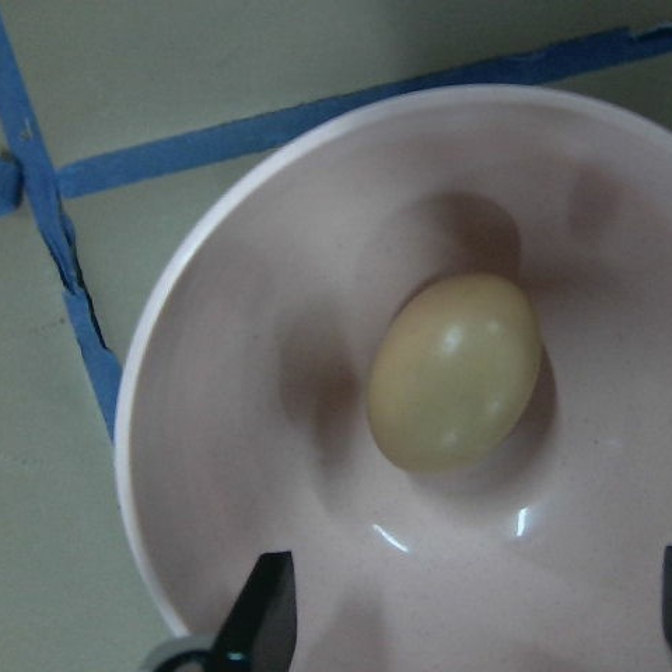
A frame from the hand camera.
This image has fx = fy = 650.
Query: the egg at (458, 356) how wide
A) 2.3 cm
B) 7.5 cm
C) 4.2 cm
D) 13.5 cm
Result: C)
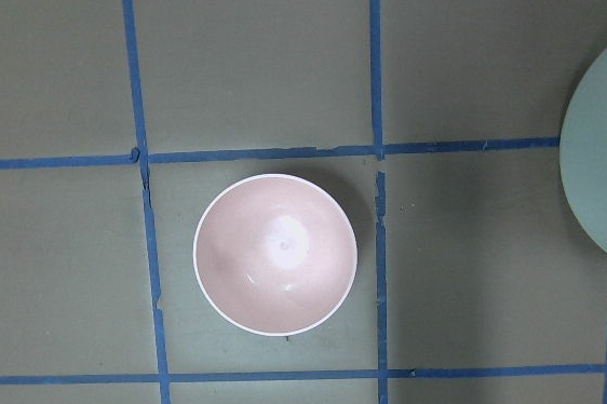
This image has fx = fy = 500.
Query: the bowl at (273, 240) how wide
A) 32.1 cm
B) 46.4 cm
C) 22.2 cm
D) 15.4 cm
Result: D)
